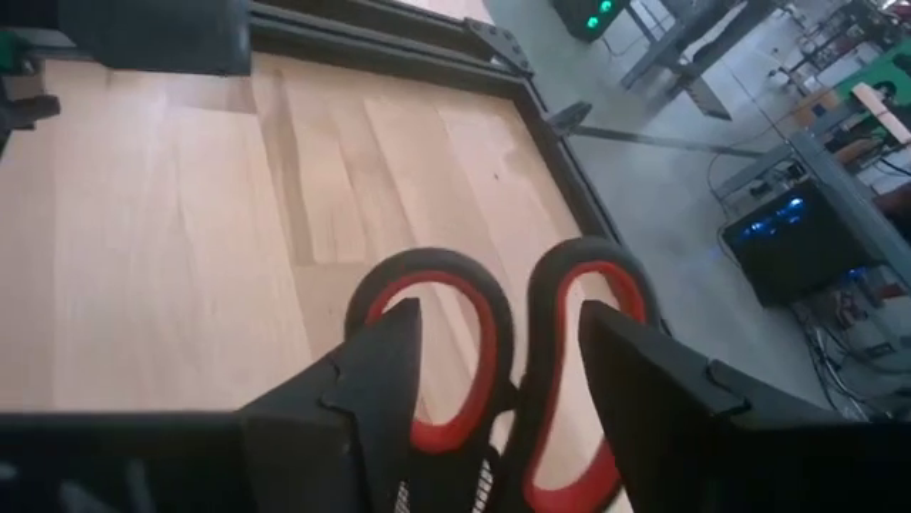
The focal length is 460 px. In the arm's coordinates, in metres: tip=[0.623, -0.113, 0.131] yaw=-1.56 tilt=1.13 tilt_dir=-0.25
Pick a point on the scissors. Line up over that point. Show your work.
Scissors: at (463, 478)
Spot straight below the gripper: (498, 333)
Gap right in the image ≈ 0.000 m
Gap up in the image ≈ -0.028 m
Image right, in the arm's axes = (cos(yaw), sin(yaw)) = (cos(-1.56), sin(-1.56)) = (0.011, -1.000)
Image up, in the arm's axes = (-sin(yaw), cos(yaw)) = (1.000, 0.011)
Move = gap right × image right + gap up × image up = 0.000 × (0.011, -1.000) + (-0.028) × (1.000, 0.011) = (-0.028, 0.000) m
Target = tip + move = (0.623, -0.113) + (-0.028, 0.000) = (0.595, -0.113) m
Distance to move = √((-0.028)² + 0.000²) = 0.028 m
Already lined up (within 0.02 m)? 0.028 ≥ 0.02, so no
